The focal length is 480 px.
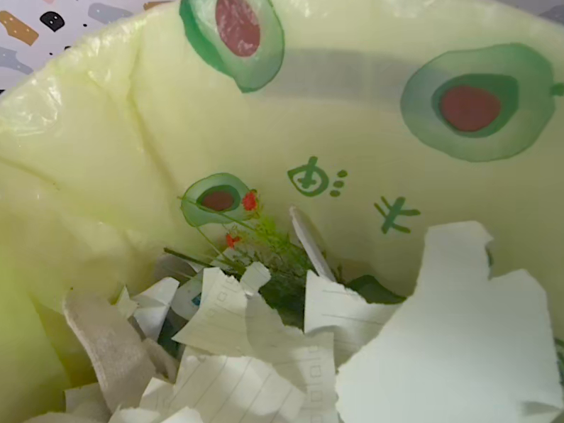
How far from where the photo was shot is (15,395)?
0.639 feet

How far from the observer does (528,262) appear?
0.169 m

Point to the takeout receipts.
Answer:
[452,358]

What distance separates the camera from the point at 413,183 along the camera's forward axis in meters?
0.185

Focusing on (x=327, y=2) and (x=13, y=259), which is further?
(x=13, y=259)

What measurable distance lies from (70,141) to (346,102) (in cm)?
10.8

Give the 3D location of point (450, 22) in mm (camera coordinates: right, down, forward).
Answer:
(44, -49, 144)

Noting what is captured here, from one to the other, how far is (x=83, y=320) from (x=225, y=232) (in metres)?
0.088

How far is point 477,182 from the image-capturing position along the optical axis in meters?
0.170

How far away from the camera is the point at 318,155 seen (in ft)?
0.647

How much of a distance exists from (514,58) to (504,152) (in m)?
0.028

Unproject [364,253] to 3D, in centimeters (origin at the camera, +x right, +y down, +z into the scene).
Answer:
(3.4, 1.7, 22.3)

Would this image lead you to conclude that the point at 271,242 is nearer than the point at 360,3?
No

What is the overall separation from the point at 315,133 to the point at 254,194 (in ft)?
0.163

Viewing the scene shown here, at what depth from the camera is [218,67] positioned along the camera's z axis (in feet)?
0.575

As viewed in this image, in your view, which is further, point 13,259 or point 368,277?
point 368,277

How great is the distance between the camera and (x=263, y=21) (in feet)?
0.532

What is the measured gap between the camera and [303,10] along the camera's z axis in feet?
0.521
